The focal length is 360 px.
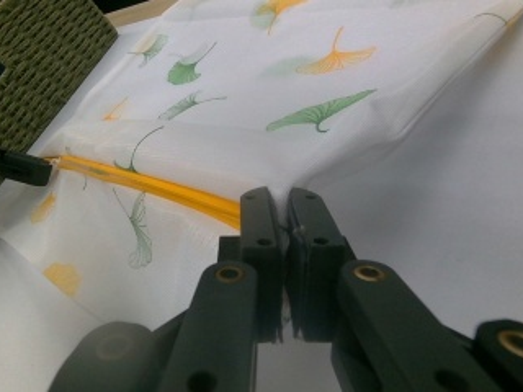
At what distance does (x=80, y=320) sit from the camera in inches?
9.24

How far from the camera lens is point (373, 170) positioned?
7.77 inches

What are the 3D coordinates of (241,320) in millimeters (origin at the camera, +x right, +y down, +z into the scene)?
(-3, 21, 59)

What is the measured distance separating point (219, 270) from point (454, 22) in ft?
0.768

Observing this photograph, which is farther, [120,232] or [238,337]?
[120,232]

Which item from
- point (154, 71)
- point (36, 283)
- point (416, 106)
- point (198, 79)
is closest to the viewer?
point (416, 106)

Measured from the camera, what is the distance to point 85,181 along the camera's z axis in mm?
307

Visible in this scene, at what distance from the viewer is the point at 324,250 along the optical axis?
0.077m

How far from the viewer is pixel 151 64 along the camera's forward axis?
15.77 inches

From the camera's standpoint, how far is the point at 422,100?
0.609ft

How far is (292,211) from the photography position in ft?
0.322

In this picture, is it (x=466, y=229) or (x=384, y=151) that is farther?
(x=384, y=151)

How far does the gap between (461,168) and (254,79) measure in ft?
0.571

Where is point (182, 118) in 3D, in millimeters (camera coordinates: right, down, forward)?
(-70, -68, 308)

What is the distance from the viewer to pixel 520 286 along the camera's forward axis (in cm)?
14.1

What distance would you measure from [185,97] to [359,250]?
0.223 m

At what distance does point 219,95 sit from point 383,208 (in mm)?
177

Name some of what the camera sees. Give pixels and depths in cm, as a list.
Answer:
- orange zipper (154, 189): 21.9 cm
